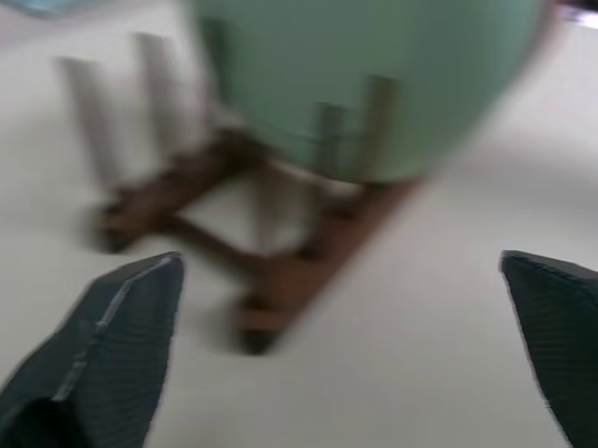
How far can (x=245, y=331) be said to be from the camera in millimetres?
187

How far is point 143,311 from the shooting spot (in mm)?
78

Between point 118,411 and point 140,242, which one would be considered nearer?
point 118,411

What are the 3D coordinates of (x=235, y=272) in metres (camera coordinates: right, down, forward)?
(-0.032, 0.025, 0.222)

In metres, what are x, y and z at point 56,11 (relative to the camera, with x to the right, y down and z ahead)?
(-0.254, -0.223, 0.459)

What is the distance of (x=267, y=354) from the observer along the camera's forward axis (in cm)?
18.9

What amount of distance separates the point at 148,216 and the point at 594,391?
20.6 cm

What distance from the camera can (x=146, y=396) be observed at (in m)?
0.078

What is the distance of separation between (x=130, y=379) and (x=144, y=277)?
1.8 cm

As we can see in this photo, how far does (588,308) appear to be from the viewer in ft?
0.232

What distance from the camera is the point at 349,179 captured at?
223 mm

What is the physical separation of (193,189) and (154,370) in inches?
7.05

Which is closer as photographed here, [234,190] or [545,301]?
[545,301]

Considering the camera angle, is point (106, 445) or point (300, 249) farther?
point (300, 249)

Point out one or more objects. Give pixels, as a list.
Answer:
- rack (272, 260)

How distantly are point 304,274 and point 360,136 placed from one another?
0.069m

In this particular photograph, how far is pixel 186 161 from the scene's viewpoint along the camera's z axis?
0.262 m

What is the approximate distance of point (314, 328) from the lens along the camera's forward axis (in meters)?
0.202
